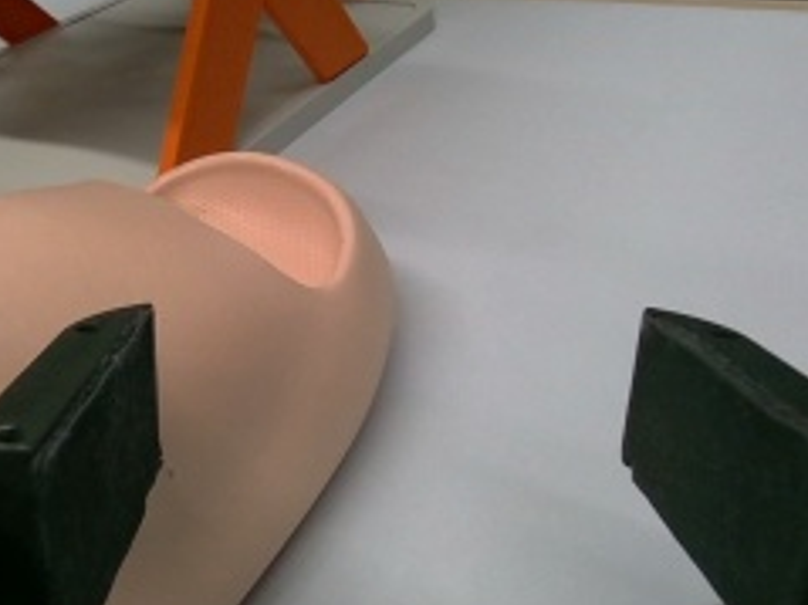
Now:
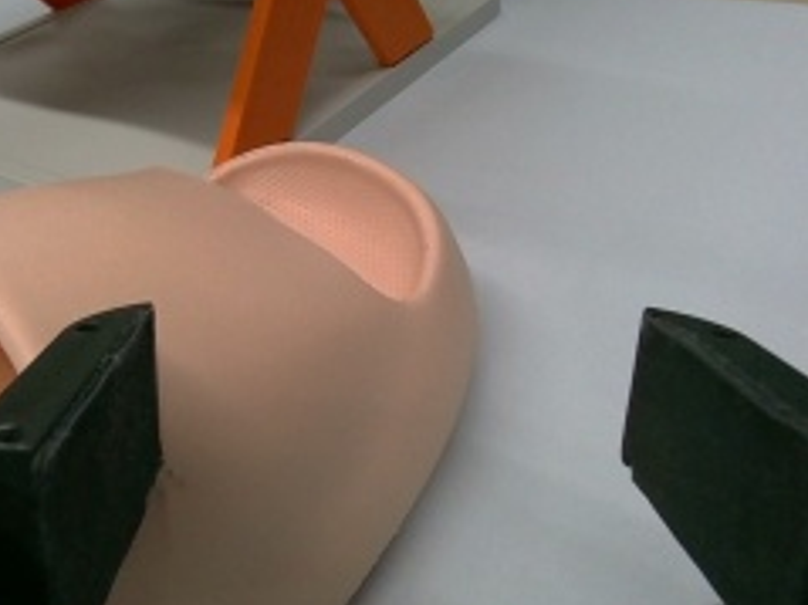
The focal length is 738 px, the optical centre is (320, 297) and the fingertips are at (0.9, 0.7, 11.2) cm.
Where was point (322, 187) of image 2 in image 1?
[252, 193]
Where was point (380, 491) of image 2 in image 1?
[299, 459]
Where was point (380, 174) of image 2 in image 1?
[303, 177]
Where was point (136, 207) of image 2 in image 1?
[75, 216]
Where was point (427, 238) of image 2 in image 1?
[344, 232]
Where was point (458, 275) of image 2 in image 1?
[375, 265]
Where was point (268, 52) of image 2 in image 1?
[203, 73]
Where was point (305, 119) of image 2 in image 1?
[245, 135]
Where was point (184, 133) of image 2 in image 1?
[131, 153]
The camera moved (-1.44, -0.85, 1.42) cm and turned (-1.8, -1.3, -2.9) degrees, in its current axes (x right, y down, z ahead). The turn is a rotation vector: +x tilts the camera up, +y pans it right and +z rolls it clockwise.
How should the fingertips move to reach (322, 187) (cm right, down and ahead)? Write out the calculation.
In image 1: (252, 193)
Lens distortion: small
Corrected for the turn = (252, 193) rotated by (1.8, 1.3, 2.9) degrees = (275, 167)
Parallax in x = 275 - 322 = -47 px
Pixels from centre = 275 - 320 = -45 px
Depth = (focal length · move right - pixels from centre · move ahead) / parallax = (738 · (-1.44) - (-45) · 1.42) / (-47) = (-1062.72 - (-63.9)) / (-47) = -998.82 / (-47) = 21.3 cm
Right of the camera = (x - centre x) · depth / focal length = (322 - 320) · 21.3 / 738 = 0.1 cm
Down from the camera = (y - centre y) · depth / focal length = (187 - 297) · 21.3 / 738 = -3.2 cm
From the fingertips = (right, down, depth) - fingertips = (0.1, -3.2, 21.3) - (0.9, 0.7, 11.2) = (-0.8, -3.9, 10.1) cm
Is that point where the fingertips would close? no
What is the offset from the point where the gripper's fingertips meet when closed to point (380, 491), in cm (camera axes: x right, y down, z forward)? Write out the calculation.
In image 1: (299, 459)
Lens distortion: small
Corrected for the turn = (299, 459) rotated by (1.8, 1.3, 2.9) degrees = (308, 434)
Parallax in x = 308 - 380 = -72 px
Pixels from centre = 308 - 320 = -12 px
Depth = (focal length · move right - pixels from centre · move ahead) / parallax = (738 · (-1.44) - (-12) · 1.42) / (-72) = (-1062.72 - (-17.04)) / (-72) = -1045.68 / (-72) = 14.5 cm
Right of the camera = (x - centre x) · depth / focal length = (380 - 320) · 14.5 / 738 = 1.2 cm
Down from the camera = (y - centre y) · depth / focal length = (491 - 297) · 14.5 / 738 = 3.8 cm
From the fingertips = (right, down, depth) - fingertips = (1.2, 3.8, 14.5) - (0.9, 0.7, 11.2) = (0.3, 3.1, 3.3) cm
Is that point where the fingertips would close? no
